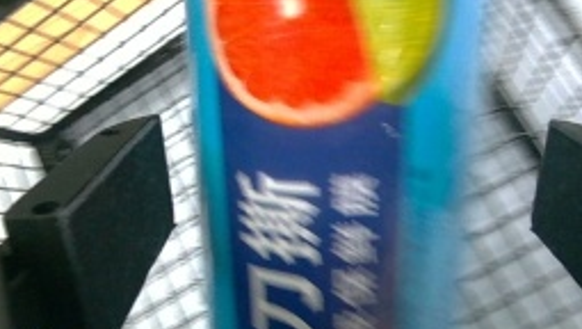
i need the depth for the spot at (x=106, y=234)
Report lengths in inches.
Approximately 3.2 in.
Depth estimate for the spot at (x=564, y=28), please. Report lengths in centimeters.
Approximately 18.2 cm.
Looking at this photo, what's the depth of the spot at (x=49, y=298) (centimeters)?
Approximately 7.6 cm.
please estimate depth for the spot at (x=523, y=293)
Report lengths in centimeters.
Approximately 19.5 cm.
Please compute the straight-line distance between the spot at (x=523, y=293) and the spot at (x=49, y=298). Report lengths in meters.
Approximately 0.179 m.
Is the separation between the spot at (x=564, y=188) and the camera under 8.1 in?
Yes.
